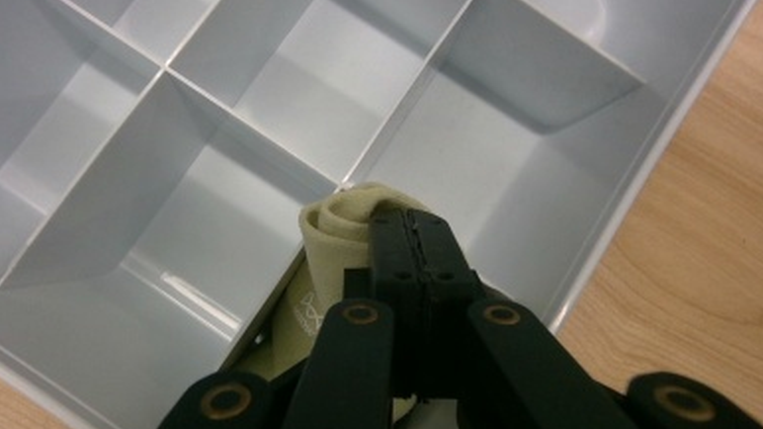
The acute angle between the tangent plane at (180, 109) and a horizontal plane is 90°.
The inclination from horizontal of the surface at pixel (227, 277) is 0°.
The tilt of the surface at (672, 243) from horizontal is 0°.
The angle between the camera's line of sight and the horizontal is 82°.
